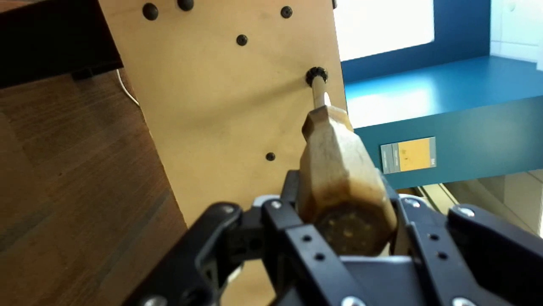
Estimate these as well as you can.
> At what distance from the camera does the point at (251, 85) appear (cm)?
43.6 centimeters
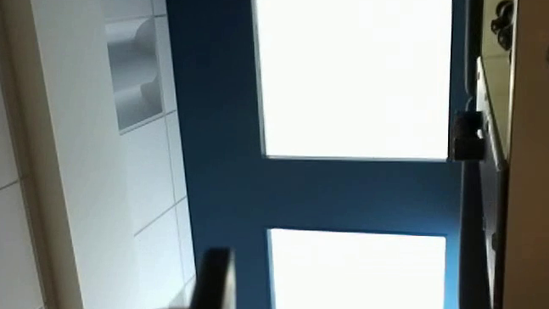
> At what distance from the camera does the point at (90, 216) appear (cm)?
331.2 centimeters
